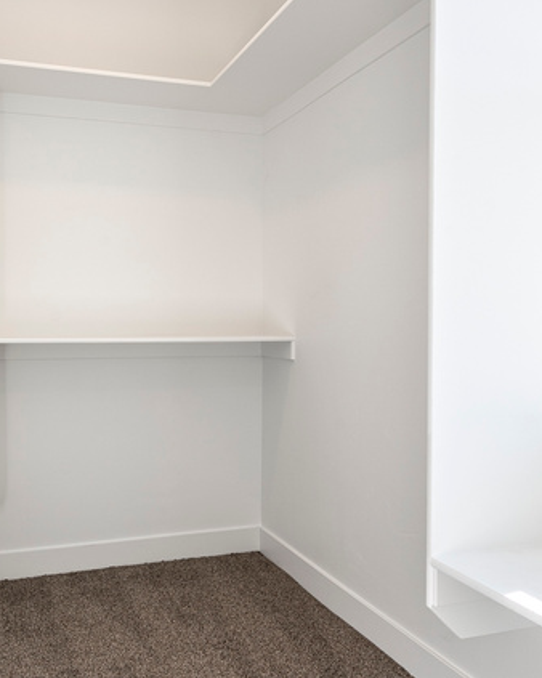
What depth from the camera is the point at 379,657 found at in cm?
237

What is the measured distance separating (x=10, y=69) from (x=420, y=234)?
1.65 m

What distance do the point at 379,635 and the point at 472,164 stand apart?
161 cm

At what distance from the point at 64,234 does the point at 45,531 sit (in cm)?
128

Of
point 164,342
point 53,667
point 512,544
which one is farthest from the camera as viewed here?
point 164,342

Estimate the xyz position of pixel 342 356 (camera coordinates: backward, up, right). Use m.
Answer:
(-2.73, -0.06, 0.26)

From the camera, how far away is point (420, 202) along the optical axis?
7.40 feet

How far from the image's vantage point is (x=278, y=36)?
2430mm

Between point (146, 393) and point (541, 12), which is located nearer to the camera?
point (541, 12)

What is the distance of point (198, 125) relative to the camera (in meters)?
3.35

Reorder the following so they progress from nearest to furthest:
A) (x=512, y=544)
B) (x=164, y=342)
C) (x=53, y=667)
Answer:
1. (x=512, y=544)
2. (x=53, y=667)
3. (x=164, y=342)

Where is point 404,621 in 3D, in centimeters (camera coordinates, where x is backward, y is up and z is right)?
(-232, -87, 41)

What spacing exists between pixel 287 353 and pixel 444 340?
168 cm

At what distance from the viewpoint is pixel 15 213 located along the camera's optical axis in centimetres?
307

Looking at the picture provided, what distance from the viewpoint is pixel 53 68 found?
2.74 metres

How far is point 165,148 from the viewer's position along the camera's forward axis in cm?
331

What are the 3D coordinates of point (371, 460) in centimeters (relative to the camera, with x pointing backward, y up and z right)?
(-253, -41, 34)

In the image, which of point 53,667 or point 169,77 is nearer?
point 53,667

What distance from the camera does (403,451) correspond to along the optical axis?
2.33 metres

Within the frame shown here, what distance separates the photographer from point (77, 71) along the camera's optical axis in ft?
9.06

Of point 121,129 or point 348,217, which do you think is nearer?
point 348,217

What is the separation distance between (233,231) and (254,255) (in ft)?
0.49

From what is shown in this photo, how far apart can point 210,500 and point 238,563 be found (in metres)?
0.31
